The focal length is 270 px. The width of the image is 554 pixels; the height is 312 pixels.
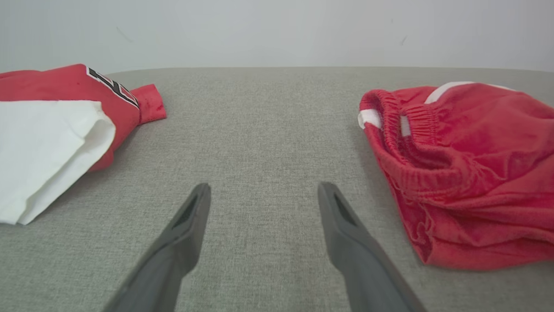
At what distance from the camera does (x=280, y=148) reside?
233 mm

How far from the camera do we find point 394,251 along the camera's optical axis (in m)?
0.162

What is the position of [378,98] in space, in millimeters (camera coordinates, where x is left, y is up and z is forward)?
(-81, 45, 220)

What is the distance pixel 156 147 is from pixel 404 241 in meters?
0.212

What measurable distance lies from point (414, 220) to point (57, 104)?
26.9cm

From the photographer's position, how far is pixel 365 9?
554mm

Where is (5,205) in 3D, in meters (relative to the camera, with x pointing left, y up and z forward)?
(0.193, -0.034, 0.168)

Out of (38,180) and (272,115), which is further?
(272,115)

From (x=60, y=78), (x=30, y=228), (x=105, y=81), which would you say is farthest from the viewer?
(x=105, y=81)

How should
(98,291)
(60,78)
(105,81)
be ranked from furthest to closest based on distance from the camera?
(105,81) → (60,78) → (98,291)

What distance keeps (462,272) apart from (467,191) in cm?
5.0

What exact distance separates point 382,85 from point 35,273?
38.4 cm

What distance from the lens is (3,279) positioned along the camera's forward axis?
5.68 inches

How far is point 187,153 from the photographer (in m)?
0.229

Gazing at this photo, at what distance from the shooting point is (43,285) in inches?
5.63

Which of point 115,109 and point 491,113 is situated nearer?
point 491,113

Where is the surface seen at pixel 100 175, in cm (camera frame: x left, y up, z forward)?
(14.7, -1.5, 21.0)

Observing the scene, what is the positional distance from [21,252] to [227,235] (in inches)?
5.58

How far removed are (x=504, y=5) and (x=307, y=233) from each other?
0.661 metres

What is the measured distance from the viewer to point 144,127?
0.865 ft

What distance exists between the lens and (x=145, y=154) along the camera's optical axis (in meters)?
0.229

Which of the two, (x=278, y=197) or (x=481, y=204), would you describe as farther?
(x=278, y=197)

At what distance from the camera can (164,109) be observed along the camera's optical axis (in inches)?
10.95
